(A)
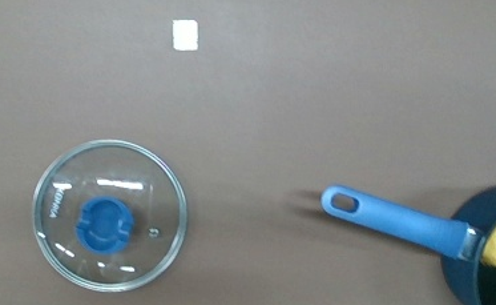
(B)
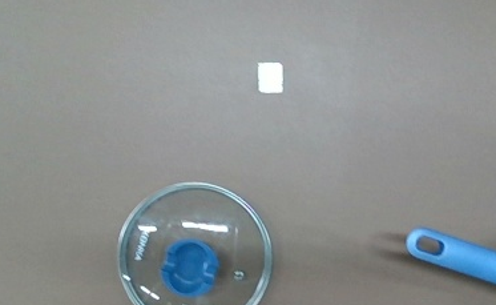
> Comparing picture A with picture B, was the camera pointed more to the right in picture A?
Yes.
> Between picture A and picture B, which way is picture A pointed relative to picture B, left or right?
Right.
